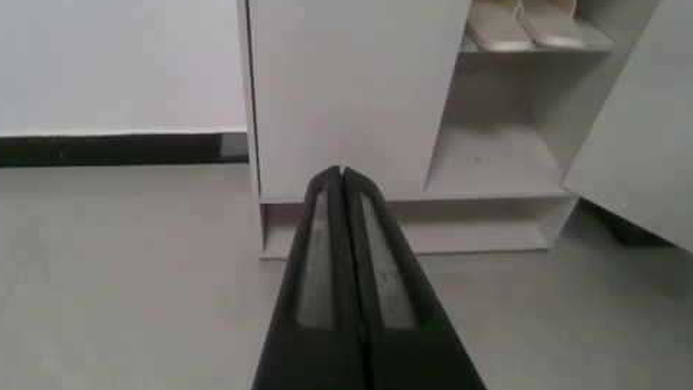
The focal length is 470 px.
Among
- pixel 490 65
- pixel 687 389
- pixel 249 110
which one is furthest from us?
pixel 490 65

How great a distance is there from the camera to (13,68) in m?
0.78

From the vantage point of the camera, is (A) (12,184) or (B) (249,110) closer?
(B) (249,110)

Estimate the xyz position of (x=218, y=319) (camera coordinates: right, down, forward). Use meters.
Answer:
(-0.198, 0.193, 0.713)

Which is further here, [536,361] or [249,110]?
[536,361]

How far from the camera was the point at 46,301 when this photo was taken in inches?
27.80

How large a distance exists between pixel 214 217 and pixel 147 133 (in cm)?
21.9

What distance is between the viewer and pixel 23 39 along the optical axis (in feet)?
2.45

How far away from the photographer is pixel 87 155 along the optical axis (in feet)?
2.95

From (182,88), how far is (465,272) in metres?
0.60

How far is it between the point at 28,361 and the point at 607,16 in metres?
0.95

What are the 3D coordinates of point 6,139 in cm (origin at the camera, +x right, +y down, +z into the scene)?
(-65.6, -10.8, 85.5)

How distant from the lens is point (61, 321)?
68.5cm

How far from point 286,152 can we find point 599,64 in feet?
1.51

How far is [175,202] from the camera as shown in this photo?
87.1cm

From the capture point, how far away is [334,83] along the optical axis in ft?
1.88

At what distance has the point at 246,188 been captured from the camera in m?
0.91

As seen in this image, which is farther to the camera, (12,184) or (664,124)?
(12,184)

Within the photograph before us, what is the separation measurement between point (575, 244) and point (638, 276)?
0.11m

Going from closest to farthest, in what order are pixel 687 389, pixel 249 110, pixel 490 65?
1. pixel 249 110
2. pixel 687 389
3. pixel 490 65

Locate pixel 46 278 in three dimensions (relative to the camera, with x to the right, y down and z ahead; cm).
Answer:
(-49.5, 13.7, 73.5)

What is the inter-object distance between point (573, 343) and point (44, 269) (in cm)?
85.7

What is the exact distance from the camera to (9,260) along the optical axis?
75.1cm
